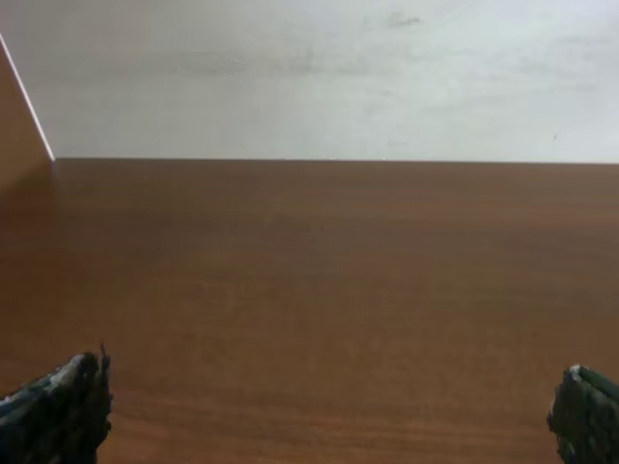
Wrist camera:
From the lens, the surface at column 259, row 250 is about 47.0cm away.
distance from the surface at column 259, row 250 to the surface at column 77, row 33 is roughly 40.1cm
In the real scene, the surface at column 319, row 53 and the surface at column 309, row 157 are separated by 13.6cm, point to point.
